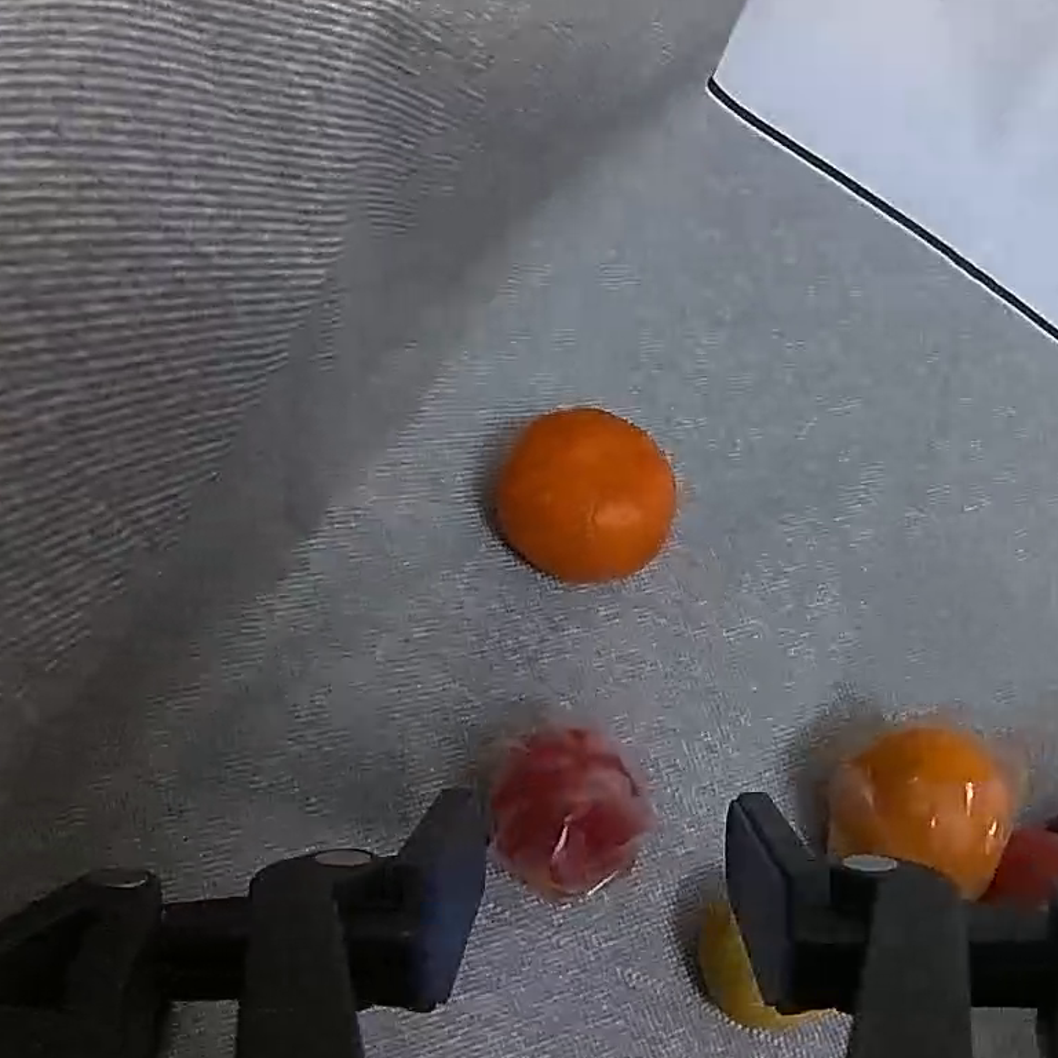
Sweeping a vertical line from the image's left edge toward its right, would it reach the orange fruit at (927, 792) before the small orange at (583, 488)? no
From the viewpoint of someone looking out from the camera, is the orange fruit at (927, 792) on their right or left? right
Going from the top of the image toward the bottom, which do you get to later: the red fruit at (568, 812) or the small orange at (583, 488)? the red fruit
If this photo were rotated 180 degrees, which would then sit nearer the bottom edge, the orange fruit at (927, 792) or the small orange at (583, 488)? the small orange
